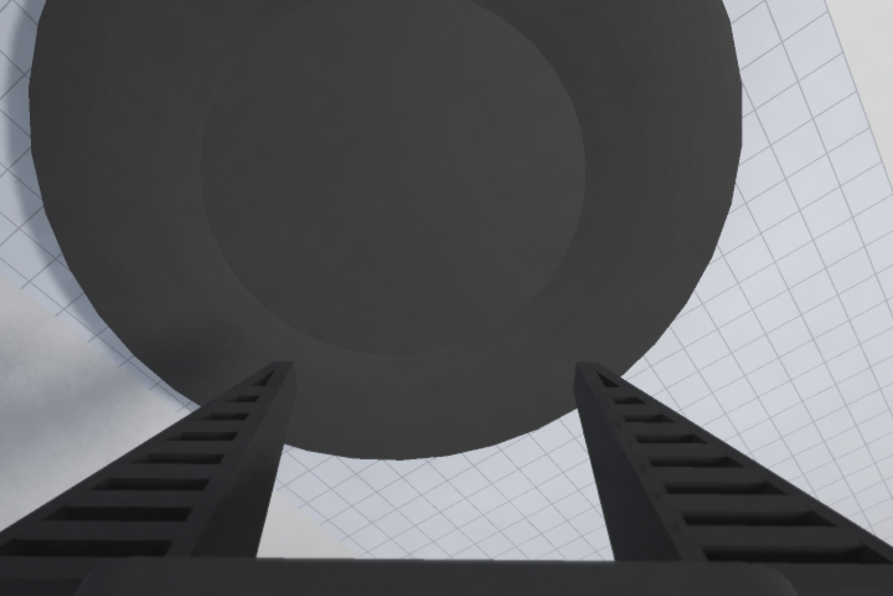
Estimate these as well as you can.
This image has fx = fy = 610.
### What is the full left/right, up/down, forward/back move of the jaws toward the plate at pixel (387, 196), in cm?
1.9 cm left / 0.9 cm up / 10.9 cm forward

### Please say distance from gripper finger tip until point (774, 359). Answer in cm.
approximately 22.3 cm

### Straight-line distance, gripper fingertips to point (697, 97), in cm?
approximately 14.9 cm

